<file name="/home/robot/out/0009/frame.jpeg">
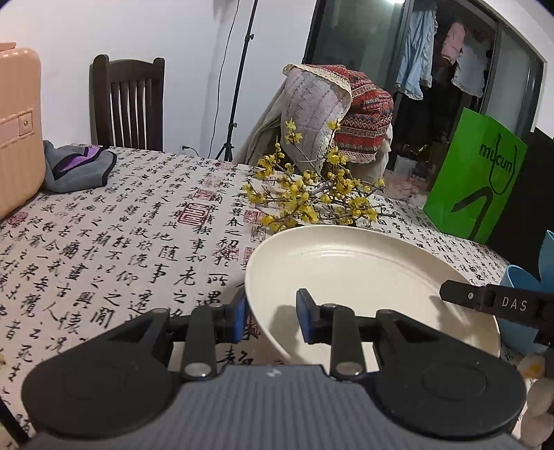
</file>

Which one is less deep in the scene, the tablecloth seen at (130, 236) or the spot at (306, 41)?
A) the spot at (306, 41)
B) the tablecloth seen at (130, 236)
B
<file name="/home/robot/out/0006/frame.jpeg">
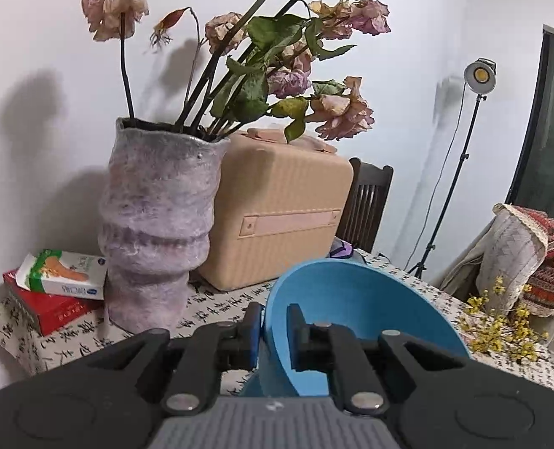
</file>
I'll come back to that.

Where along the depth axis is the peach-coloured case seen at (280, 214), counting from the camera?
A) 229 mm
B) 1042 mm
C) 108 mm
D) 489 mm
D
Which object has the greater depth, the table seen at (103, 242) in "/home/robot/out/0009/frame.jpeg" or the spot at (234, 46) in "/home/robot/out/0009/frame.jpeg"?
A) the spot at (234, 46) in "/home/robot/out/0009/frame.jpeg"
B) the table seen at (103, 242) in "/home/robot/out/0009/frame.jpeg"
A
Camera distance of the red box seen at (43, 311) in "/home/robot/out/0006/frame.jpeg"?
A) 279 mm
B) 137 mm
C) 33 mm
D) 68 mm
A
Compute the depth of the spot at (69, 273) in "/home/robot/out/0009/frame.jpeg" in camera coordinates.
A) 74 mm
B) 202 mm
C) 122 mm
B
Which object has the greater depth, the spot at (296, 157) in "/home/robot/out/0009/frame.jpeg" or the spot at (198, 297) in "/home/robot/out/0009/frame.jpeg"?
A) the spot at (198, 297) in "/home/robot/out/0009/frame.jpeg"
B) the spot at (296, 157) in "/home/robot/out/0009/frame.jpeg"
B
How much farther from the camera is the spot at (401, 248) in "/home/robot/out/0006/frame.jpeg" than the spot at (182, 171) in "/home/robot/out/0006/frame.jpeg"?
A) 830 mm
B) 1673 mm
B
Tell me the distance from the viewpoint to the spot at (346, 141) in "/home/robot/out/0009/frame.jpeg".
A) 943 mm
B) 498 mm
A
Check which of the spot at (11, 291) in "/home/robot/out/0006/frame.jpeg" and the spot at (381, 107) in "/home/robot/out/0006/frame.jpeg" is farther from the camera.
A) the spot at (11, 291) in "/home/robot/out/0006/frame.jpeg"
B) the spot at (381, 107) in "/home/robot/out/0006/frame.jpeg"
B
